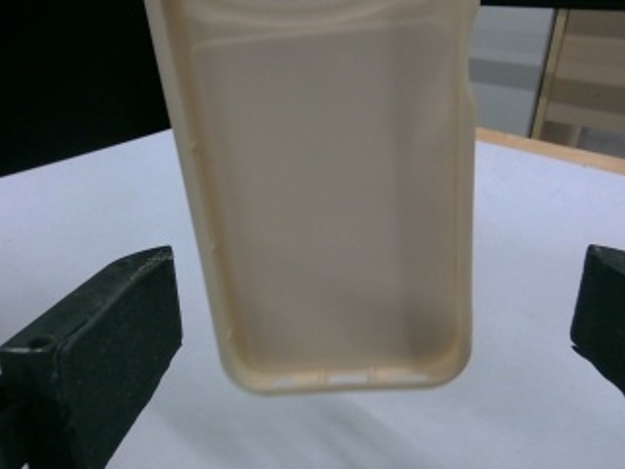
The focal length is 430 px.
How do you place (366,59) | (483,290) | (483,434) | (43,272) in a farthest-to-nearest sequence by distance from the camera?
(43,272), (483,290), (483,434), (366,59)

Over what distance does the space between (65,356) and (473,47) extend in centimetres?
157.3

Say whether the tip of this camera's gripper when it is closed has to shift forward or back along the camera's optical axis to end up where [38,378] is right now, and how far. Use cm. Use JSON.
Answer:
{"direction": "back", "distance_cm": 5.2}

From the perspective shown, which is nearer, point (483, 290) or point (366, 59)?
point (366, 59)

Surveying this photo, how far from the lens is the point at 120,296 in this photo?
0.243ft

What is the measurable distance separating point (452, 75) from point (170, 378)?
6.96 inches

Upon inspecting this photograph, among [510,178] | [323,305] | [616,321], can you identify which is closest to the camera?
[616,321]

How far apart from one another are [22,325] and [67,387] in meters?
0.221

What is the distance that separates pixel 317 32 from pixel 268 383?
108 mm

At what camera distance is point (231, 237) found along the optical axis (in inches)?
5.09

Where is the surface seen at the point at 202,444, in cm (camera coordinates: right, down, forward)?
(-4.4, 8.5, 17.3)

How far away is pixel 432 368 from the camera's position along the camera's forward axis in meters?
0.134

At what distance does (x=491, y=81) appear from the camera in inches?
54.49

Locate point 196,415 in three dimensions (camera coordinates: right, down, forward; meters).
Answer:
(-0.049, 0.078, 0.185)

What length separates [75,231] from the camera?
32.4cm

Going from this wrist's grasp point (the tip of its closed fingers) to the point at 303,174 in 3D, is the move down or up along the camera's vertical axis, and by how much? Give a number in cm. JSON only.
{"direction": "up", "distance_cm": 2.3}

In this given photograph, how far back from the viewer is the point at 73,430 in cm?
6.2

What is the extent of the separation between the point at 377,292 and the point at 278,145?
0.053 metres

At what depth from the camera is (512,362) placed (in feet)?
0.638

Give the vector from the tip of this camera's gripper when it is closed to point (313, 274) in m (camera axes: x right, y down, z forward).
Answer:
(-0.015, 0.006, 0.018)

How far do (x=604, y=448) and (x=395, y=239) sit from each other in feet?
0.412

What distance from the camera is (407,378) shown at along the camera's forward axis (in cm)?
13.5

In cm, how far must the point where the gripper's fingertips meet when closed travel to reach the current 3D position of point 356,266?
1.6

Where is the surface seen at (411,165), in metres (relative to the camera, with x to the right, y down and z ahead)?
(0.027, -0.019, 0.116)

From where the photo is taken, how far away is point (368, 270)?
0.417ft

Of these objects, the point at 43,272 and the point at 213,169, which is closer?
the point at 213,169

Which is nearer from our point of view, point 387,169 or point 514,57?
point 387,169
